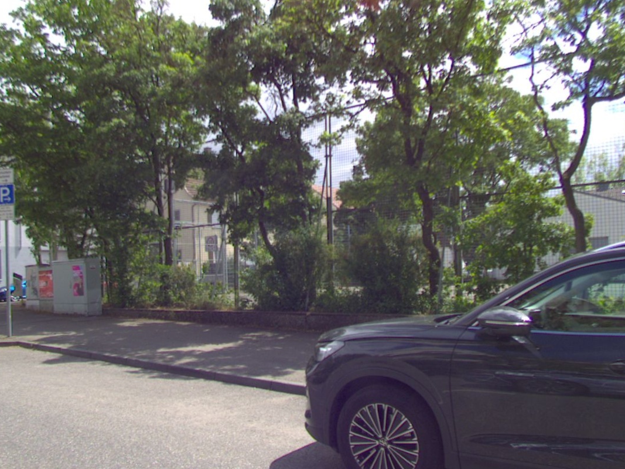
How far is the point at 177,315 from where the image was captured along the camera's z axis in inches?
551

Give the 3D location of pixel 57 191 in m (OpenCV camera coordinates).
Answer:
(-7.62, -1.25, 16.85)

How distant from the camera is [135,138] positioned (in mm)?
13872

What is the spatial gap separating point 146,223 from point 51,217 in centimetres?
472

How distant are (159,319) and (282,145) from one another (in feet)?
18.1

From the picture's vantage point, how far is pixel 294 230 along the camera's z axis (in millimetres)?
13012

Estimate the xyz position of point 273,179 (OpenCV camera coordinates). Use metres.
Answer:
(-0.84, -1.13, 12.54)

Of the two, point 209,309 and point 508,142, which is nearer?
point 508,142

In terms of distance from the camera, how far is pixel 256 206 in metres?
13.1

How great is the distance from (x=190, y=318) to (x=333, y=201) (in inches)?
172

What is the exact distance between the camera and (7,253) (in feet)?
111

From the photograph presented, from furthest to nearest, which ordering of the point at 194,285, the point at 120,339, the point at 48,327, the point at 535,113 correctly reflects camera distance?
the point at 194,285 → the point at 48,327 → the point at 120,339 → the point at 535,113

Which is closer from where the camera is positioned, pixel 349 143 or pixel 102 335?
pixel 102 335

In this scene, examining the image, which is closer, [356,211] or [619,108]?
[619,108]

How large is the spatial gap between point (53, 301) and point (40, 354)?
6.95m

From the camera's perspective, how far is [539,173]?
10012 mm

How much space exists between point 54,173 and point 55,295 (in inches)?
134

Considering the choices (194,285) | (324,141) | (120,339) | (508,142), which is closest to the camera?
(508,142)

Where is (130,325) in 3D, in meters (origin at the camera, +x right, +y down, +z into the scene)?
(-4.50, 2.16, 13.98)

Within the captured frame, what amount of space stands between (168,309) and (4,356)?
5.34 m

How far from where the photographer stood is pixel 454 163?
10.9 meters

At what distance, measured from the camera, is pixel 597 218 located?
9.78m

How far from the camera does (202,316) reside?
13.5m
